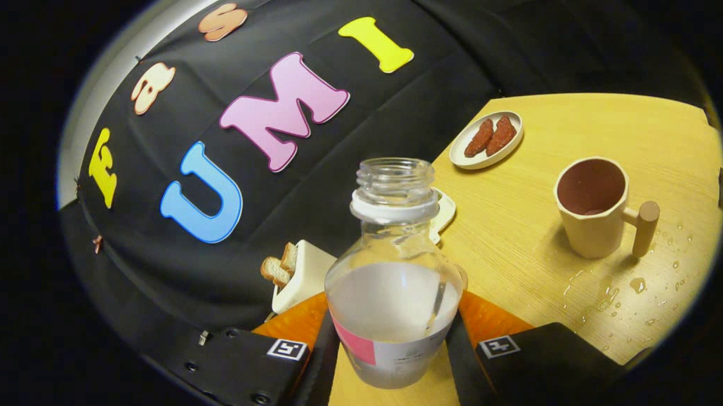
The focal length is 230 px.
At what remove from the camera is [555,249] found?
208mm

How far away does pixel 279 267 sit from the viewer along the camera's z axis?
448 mm

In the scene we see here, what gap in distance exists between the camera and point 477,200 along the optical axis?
398 millimetres

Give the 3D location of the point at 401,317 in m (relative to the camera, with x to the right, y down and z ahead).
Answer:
(0.014, 0.052, 0.079)

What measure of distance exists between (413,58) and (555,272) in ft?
2.786

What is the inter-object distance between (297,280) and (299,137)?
0.483 meters

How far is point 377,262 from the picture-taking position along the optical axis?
8.8 centimetres

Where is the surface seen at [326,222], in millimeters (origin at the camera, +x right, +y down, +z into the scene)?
(-112, 72, 726)

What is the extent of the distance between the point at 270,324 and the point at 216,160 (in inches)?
28.01

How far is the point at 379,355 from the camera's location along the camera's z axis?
0.086 meters

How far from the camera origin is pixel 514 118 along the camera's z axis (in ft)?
1.431

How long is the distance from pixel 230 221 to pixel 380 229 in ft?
2.401

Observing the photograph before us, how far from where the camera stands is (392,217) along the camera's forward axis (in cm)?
8.1

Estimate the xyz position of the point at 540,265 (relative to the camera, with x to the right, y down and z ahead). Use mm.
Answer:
(218, 94, 214)

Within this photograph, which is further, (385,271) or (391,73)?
(391,73)

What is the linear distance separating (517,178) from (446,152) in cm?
32.8

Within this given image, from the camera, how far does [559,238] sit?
0.696 ft

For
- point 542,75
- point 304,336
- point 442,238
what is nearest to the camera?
point 304,336

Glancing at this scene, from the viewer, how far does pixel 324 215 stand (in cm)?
72.0

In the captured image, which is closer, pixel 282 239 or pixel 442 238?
pixel 442 238

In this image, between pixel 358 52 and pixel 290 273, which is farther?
pixel 358 52

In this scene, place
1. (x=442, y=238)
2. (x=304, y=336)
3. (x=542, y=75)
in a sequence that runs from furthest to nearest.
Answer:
(x=542, y=75)
(x=442, y=238)
(x=304, y=336)

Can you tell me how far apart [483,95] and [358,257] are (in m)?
0.982
